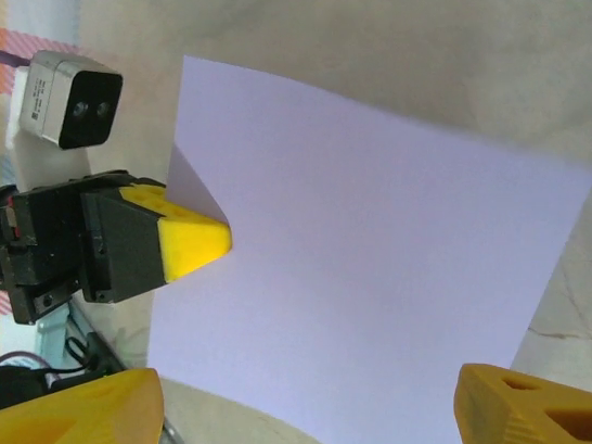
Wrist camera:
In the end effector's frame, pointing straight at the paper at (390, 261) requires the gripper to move down.
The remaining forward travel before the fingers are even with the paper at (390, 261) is 4.5 inches.
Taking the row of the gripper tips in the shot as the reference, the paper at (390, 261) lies above it.
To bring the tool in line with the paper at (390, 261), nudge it right.
